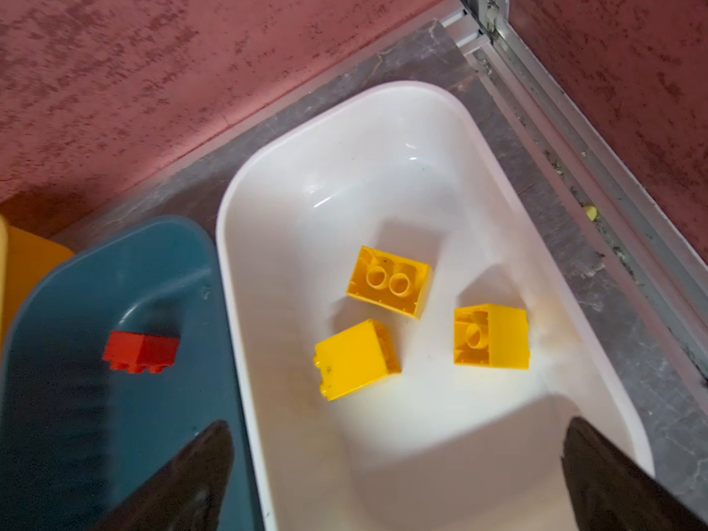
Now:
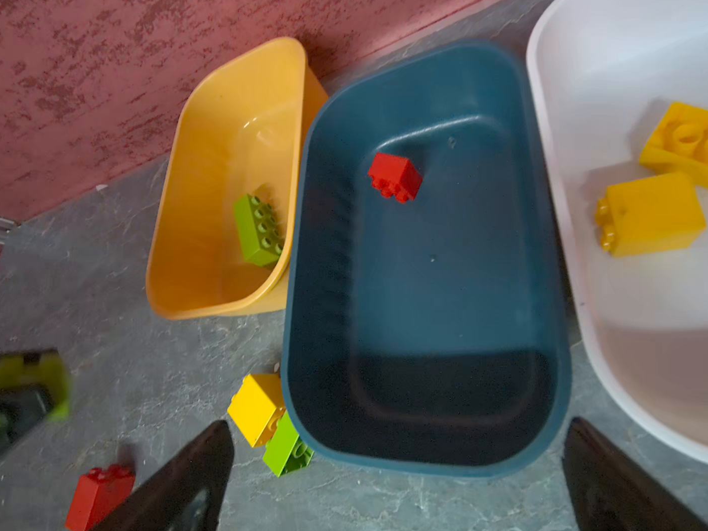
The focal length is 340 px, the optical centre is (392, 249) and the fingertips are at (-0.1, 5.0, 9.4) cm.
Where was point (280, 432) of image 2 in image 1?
out of view
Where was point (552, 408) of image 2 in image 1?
out of view
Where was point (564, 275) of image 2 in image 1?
[254, 483]
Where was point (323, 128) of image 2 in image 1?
[28, 327]
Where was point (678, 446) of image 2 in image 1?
out of view
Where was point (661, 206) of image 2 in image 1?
[355, 360]
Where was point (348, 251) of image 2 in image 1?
[103, 446]
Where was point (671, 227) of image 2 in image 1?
[363, 381]
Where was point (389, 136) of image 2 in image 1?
[131, 302]
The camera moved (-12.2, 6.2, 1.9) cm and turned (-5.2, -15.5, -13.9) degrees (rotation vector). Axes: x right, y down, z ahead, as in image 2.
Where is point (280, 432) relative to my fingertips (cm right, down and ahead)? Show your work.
Match in image 1: out of view, so can't triangulate
Estimated depth ≈ 24.1 cm
Right of the camera ≈ -8.0 cm
Down from the camera ≈ 12.3 cm
From the fingertips = (right, down, depth) − fingertips = (-8.0, 12.3, 24.1) − (-0.1, 5.0, 9.4) = (-7.9, 7.3, 14.7) cm
Between the fingers? no
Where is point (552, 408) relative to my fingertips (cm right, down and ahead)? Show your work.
Match in image 1: out of view, so can't triangulate
Estimated depth ≈ 15.0 cm
Right of the camera ≈ 7.1 cm
Down from the camera ≈ 6.6 cm
From the fingertips = (right, down, depth) − fingertips = (7.1, 6.6, 15.0) − (-0.1, 5.0, 9.4) = (7.2, 1.6, 5.6) cm
Between the fingers? no
